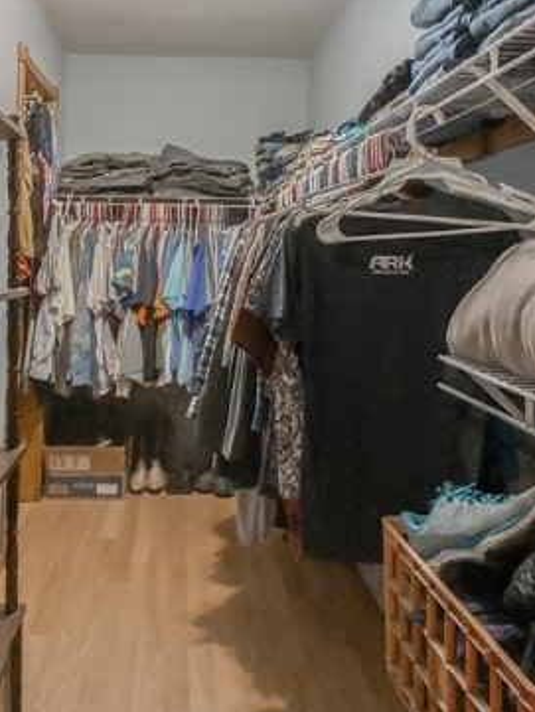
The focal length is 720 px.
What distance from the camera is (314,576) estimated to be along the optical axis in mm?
2727

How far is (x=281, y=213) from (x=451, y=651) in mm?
1367

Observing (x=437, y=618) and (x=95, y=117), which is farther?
(x=95, y=117)

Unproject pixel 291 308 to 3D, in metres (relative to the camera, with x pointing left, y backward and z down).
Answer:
(-0.05, -1.53, -0.10)

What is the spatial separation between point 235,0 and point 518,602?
2993 mm

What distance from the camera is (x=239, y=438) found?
6.58 feet

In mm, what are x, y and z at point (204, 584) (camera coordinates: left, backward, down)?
(235, -2709, 835)

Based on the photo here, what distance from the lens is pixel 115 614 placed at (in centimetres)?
245

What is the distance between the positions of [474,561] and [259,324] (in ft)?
2.44

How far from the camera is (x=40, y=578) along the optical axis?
8.80 feet

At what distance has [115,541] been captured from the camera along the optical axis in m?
3.09

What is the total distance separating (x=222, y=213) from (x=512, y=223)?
2496 mm

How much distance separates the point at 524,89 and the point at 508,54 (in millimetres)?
170

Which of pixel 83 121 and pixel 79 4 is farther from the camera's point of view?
pixel 83 121

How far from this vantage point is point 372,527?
4.97 ft

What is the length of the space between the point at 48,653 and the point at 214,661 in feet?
1.63

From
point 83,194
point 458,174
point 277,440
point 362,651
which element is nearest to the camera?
point 458,174

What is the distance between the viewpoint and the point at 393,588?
133cm

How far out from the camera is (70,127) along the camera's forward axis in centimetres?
413

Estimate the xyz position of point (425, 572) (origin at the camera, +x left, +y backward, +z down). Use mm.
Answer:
(-250, -1178, 342)

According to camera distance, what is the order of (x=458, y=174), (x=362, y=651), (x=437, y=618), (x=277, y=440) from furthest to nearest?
1. (x=362, y=651)
2. (x=277, y=440)
3. (x=458, y=174)
4. (x=437, y=618)

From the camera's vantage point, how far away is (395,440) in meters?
1.51

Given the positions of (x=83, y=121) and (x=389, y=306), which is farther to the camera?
(x=83, y=121)
